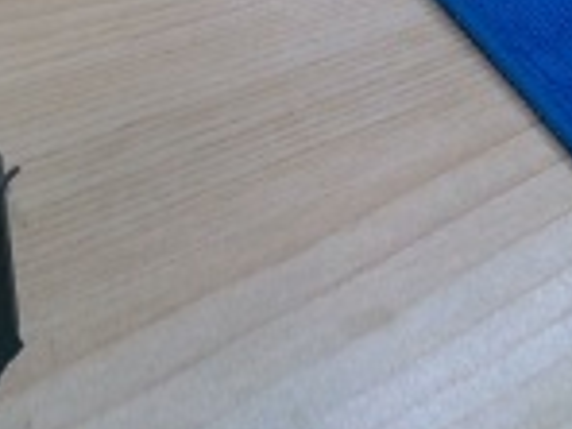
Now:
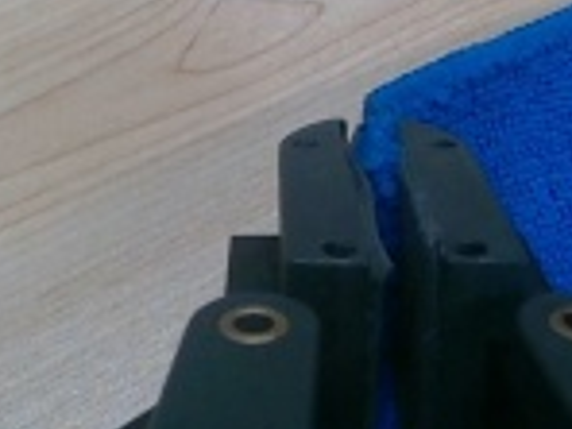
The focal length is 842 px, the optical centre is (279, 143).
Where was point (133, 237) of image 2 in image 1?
out of view
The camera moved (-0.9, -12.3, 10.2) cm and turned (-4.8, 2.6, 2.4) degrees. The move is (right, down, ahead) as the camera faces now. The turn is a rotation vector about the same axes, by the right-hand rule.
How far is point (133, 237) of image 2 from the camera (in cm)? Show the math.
Same point in image 1: out of view, so can't triangulate
Depth by eye ≈ 13.6 cm
